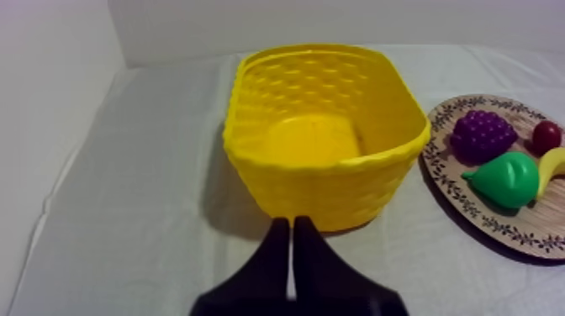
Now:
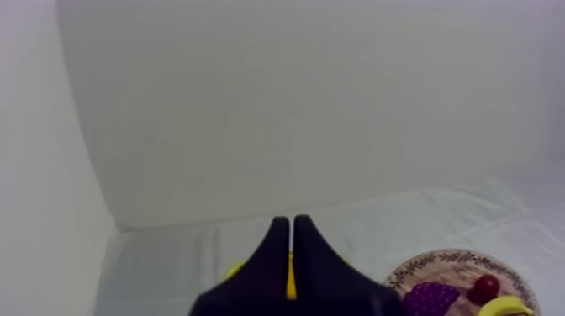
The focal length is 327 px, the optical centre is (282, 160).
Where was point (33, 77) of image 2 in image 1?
out of view
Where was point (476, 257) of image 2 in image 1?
[530, 111]
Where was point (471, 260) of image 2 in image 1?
[525, 112]
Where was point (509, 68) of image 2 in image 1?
out of view
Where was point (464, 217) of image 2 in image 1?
[512, 77]
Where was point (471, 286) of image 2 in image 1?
[527, 136]
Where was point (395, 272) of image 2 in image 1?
[442, 105]
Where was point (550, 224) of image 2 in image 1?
out of view
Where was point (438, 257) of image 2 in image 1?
[489, 101]
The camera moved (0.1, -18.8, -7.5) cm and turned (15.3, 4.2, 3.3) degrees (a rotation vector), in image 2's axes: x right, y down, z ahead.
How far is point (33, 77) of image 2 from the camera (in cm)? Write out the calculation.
In image 1: out of view, so can't triangulate
Depth ≈ 42.6 cm
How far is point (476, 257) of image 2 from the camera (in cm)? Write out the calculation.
In image 1: (530, 111)
Lens distortion: too large to triangulate
Depth ≈ 56.6 cm
